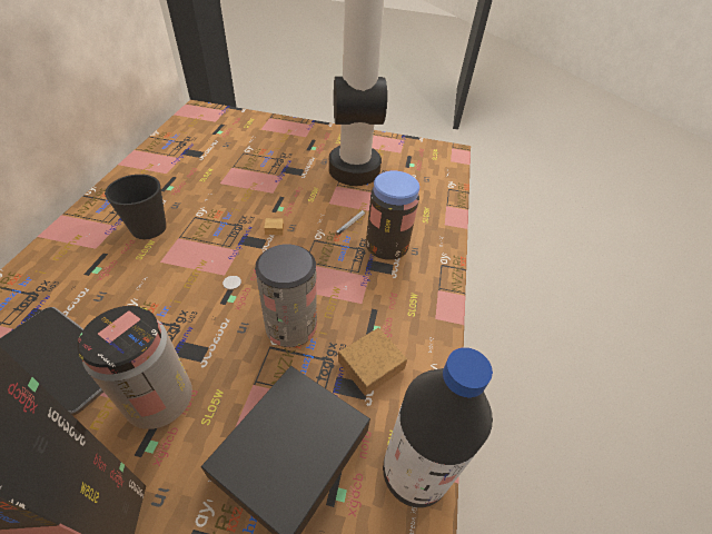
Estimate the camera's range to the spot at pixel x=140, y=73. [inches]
31.6 inches
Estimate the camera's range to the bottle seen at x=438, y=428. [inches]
11.4 inches
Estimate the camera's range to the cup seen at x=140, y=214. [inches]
23.1 inches
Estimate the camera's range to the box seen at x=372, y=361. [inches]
19.0 inches
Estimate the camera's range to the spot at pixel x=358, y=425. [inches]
16.5 inches
